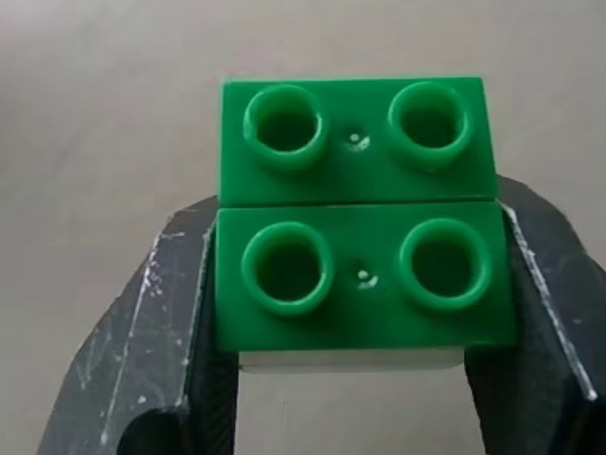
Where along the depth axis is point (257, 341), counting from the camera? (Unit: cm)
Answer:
7.1 cm.
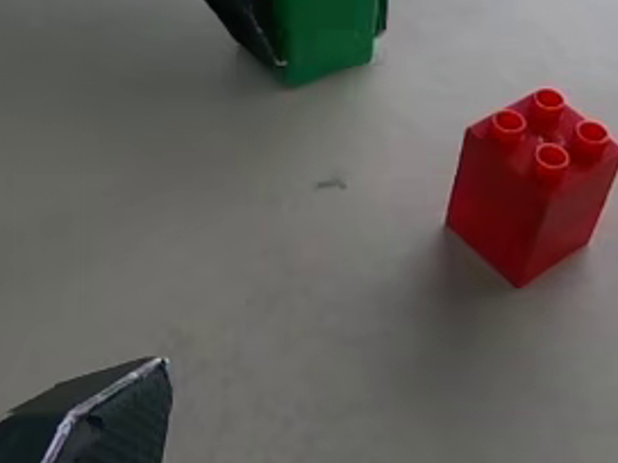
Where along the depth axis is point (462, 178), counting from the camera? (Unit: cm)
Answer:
23.8 cm.
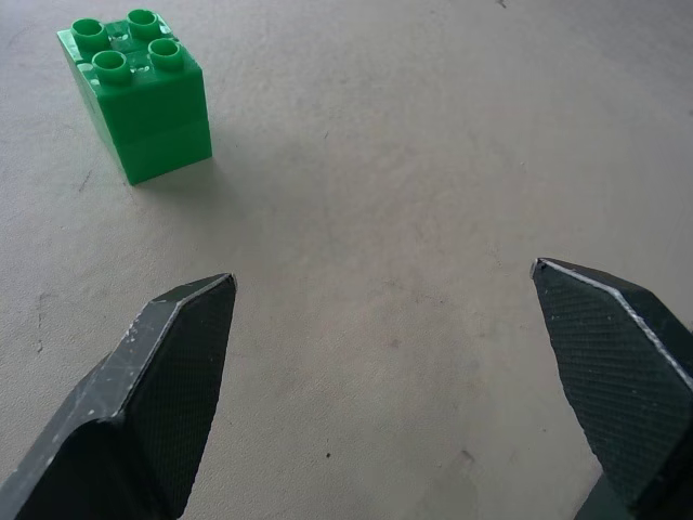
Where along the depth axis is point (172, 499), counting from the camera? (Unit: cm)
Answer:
6.8 cm.
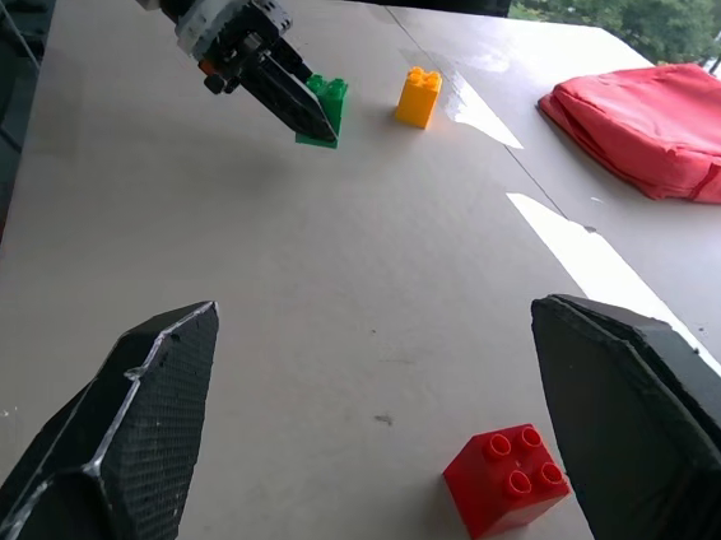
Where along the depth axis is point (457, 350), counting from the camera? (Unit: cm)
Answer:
28.5 cm.
